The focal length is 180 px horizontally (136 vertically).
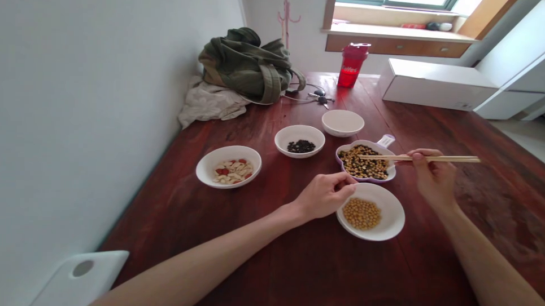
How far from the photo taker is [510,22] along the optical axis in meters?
0.966

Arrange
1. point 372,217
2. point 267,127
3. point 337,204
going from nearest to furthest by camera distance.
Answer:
1. point 337,204
2. point 372,217
3. point 267,127

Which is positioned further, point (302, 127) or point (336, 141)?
point (336, 141)

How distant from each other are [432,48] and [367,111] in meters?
2.035

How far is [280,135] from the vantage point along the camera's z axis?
17.41 inches

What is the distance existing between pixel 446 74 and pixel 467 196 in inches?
21.75

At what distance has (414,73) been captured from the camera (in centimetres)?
49.4

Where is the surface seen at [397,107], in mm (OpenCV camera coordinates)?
(449, -217, 549)

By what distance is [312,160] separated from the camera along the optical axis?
44.1cm

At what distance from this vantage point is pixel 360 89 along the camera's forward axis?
0.647 m

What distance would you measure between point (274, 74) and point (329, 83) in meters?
0.294

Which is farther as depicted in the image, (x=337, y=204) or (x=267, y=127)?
(x=267, y=127)

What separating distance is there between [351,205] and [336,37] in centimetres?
187.7

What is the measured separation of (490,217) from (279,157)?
0.484 metres

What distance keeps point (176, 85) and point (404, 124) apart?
27.33 inches

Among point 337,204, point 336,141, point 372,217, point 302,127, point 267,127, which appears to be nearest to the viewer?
point 337,204

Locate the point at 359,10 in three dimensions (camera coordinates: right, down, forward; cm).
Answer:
(87.5, -197.0, 148.1)

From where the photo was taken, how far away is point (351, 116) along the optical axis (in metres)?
0.456

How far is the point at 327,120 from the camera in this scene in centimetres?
46.0

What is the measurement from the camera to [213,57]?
1.762 ft

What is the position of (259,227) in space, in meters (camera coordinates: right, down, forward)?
(-0.016, 0.151, 0.312)

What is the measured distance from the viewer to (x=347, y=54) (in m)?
0.547
